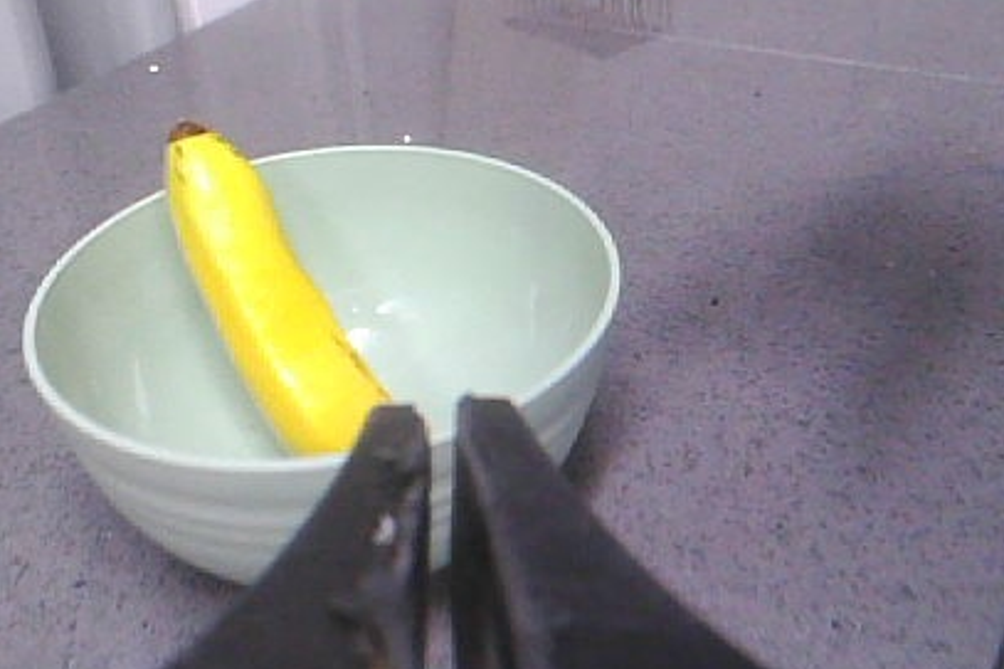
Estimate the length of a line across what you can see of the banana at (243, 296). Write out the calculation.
Actual size ≈ 3.6 cm
Endpoints: (213, 315), (300, 264)
Apparent size = √((300 − 213)² + (315 − 264)²) = 101 px
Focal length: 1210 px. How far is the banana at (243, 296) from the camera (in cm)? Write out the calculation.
Depth = focal length × actual size ÷ apparent size = 1210 × 3.6 ÷ 101 = 43.1 cm
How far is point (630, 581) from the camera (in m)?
0.080
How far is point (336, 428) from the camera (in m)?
0.409
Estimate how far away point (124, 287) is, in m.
0.448
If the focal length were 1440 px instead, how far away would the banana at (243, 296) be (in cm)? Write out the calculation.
Depth = focal length × actual size ÷ apparent size = 1440 × 3.6 ÷ 101 = 51.3 cm
